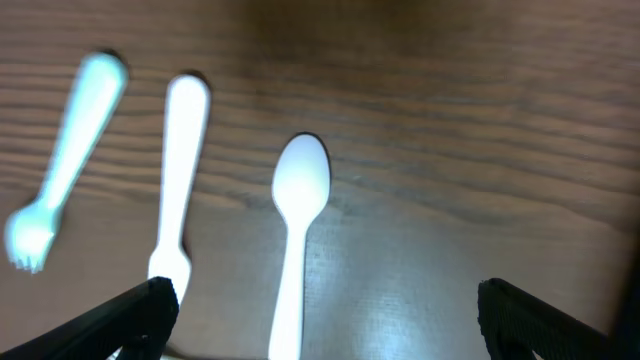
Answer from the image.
Prompt: Sweeping right in the camera image, does the gripper travel away from or toward the white handle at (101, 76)?
(a) away from
(b) toward
Response: (a) away from

Prompt: Tapping the white handle on its left edge sends it which way, away from the centre or toward the centre of the image?
(a) away from the centre
(b) toward the centre
Response: (b) toward the centre

